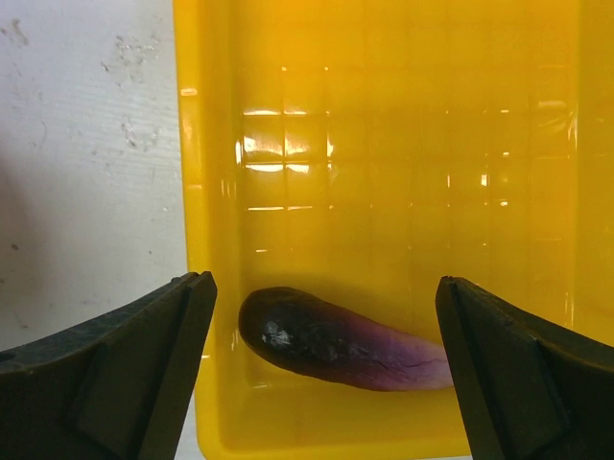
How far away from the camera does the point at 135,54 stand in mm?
254

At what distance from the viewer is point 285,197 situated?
0.260 metres

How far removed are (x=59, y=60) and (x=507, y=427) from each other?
0.292 meters

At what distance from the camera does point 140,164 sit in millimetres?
260

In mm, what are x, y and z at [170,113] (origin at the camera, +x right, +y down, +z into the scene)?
(-83, -71, 257)

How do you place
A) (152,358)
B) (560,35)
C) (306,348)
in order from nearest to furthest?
(152,358), (306,348), (560,35)

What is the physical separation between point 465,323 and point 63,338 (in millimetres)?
100

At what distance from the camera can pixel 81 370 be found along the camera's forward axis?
74 mm

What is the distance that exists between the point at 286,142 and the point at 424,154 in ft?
0.284

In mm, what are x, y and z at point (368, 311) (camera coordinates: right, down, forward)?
(40, 53, 266)

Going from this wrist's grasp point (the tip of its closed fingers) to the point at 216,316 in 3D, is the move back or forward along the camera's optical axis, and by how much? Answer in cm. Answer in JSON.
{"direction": "forward", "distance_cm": 6.5}

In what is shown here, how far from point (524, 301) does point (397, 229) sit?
9.8 centimetres

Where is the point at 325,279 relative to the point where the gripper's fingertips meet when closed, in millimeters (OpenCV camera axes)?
(6, 13, 115)

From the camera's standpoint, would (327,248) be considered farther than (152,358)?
Yes

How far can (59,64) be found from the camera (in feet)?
0.836

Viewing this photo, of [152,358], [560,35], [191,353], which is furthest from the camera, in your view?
[560,35]

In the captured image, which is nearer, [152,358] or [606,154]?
[152,358]

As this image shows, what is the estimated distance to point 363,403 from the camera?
248mm

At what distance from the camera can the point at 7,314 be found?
268mm

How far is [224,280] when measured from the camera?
0.233m

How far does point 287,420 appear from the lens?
23.6 centimetres

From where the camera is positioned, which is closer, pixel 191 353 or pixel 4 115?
pixel 191 353

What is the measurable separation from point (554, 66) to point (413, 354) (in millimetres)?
200

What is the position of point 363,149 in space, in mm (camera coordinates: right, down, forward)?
(35, -50, 257)

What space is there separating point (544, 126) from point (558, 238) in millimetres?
73

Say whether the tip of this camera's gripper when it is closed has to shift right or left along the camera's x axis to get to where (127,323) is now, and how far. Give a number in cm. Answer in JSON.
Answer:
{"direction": "left", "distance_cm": 4.6}

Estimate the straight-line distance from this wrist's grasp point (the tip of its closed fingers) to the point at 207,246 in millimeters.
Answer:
77
